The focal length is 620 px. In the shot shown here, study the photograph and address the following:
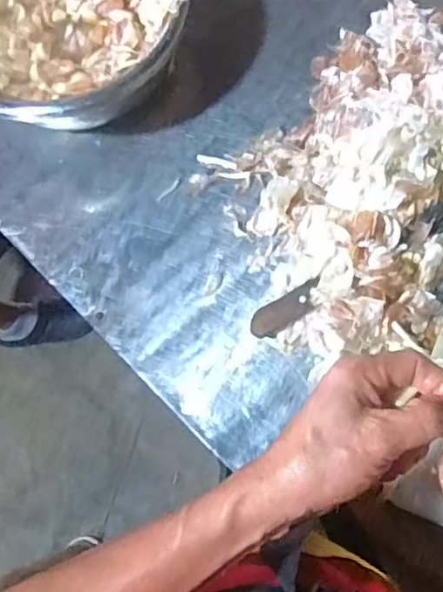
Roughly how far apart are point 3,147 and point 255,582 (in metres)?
0.57

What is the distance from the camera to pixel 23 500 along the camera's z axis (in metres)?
1.44

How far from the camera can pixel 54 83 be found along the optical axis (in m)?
0.71

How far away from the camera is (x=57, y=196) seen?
0.75 metres

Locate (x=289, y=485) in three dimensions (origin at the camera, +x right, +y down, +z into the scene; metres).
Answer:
(0.041, 0.109, 0.358)

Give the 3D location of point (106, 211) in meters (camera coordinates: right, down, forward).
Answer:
(-0.124, -0.096, 0.731)

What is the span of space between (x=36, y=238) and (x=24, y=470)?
2.851ft

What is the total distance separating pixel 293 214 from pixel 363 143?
104mm

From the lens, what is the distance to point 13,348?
1.51 m

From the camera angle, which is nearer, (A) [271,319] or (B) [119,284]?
(A) [271,319]

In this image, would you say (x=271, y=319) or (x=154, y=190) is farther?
(x=154, y=190)

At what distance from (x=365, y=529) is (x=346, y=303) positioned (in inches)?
8.29

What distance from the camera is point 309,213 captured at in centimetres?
65.1

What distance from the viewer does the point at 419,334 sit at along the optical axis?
24.02 inches

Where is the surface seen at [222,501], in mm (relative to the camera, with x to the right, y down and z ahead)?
(4, 119, 368)

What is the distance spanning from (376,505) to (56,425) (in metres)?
1.05

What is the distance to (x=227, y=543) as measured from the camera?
14.46 inches

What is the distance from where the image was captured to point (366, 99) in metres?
0.67

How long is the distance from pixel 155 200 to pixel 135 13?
21.3 cm

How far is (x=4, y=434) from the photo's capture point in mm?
1481
